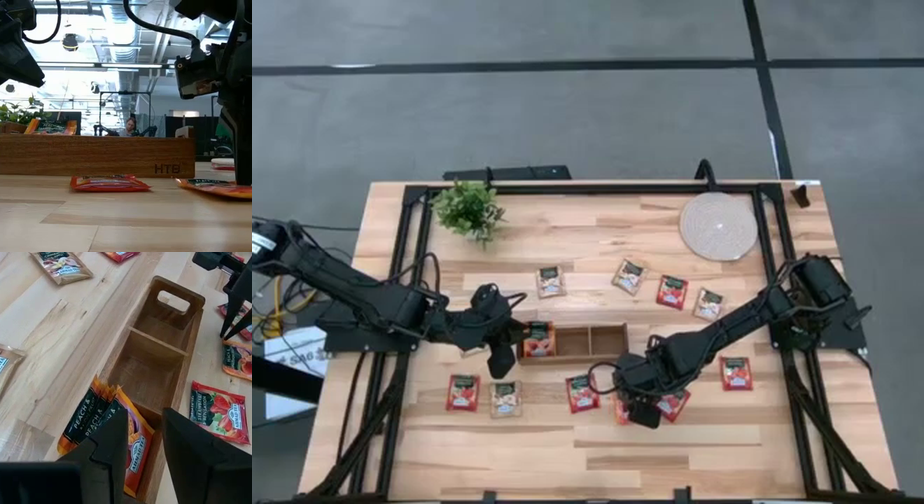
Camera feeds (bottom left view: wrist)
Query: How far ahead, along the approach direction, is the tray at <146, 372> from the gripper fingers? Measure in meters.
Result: About 0.159 meters, forward only.
